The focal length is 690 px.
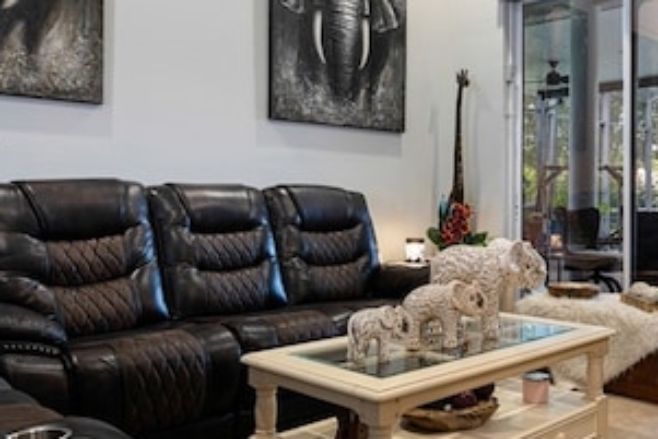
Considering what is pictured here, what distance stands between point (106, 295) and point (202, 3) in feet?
5.98

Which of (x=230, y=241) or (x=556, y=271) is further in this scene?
(x=556, y=271)

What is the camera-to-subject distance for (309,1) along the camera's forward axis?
14.8 ft

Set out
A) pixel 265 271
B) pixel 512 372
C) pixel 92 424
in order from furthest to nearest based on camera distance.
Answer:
pixel 265 271
pixel 512 372
pixel 92 424

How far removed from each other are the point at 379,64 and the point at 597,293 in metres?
2.17

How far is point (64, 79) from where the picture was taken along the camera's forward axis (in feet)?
12.1

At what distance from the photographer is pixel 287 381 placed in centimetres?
222

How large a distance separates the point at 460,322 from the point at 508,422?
18.4 inches

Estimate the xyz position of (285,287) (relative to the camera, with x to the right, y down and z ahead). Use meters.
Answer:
(-0.21, 0.36, 3.73)

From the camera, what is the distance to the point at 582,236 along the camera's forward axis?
462 cm

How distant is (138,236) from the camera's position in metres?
3.44

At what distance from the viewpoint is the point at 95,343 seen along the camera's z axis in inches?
110

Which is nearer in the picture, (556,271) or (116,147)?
(116,147)

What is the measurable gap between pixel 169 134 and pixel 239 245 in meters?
0.81

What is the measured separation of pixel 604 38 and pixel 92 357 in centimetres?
376

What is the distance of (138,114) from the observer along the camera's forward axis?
394cm

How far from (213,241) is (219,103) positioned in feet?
3.17

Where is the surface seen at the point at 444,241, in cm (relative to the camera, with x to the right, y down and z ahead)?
(81, 15, 468)

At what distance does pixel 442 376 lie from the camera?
2.01 metres

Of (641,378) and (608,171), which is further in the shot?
(608,171)

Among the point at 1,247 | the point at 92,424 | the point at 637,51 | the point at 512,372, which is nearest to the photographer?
the point at 92,424

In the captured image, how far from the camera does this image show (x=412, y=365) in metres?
2.14

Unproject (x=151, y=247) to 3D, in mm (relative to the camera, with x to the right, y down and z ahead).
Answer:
(-800, 141, 3465)
